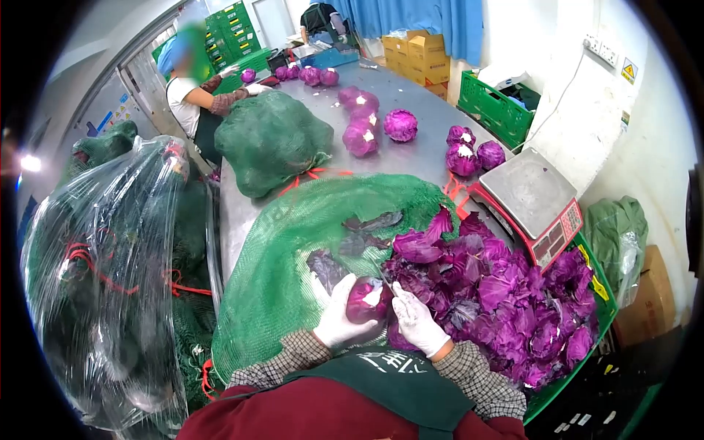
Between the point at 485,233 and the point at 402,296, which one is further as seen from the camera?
the point at 485,233

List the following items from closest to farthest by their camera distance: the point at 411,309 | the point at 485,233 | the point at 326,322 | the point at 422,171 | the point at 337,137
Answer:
the point at 411,309 → the point at 326,322 → the point at 485,233 → the point at 422,171 → the point at 337,137

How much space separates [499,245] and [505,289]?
0.12m

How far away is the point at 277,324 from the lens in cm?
43.5

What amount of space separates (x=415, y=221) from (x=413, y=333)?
31.4cm

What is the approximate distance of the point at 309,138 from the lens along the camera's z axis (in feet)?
2.37

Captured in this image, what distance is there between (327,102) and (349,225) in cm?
80.1

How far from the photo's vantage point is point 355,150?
0.73 m

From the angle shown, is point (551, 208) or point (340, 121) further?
point (340, 121)

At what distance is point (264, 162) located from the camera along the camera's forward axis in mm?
664

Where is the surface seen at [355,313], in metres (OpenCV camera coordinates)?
(-0.009, 0.175, 0.403)

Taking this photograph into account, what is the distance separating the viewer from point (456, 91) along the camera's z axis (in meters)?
1.85

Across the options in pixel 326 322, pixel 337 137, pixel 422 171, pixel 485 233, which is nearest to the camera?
pixel 326 322

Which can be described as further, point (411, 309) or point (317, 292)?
point (317, 292)

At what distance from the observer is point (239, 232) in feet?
2.30

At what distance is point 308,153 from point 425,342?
0.66 metres

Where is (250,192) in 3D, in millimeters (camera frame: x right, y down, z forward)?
(-382, -102, 711)

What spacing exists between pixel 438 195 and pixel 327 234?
0.30m

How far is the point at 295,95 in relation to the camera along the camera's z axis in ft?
4.04

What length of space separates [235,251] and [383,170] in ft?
1.84

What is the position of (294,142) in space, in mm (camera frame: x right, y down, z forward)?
(-217, -261, 688)

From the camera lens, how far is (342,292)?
42.2 centimetres

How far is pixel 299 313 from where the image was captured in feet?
1.54
